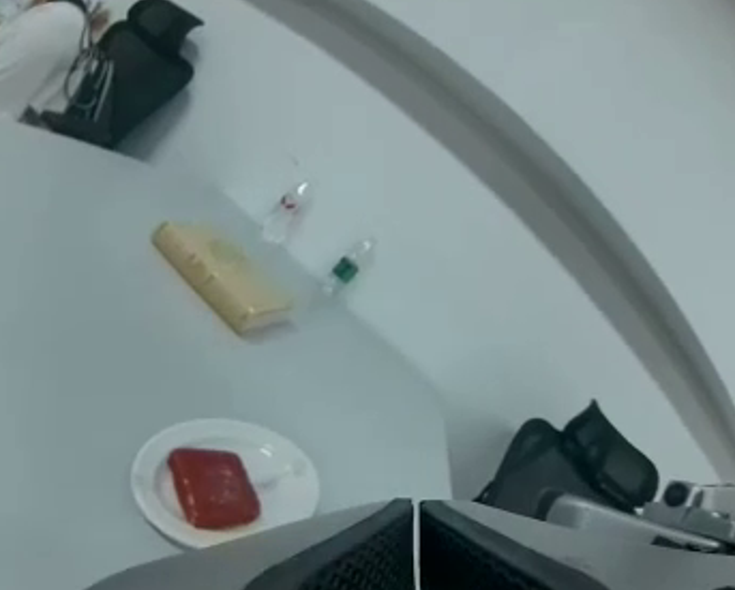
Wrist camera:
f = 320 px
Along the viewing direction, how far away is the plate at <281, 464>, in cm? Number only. 28.7
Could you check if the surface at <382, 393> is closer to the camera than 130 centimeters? yes
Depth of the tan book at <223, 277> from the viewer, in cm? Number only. 46.1
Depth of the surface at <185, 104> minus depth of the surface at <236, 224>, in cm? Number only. 17.5
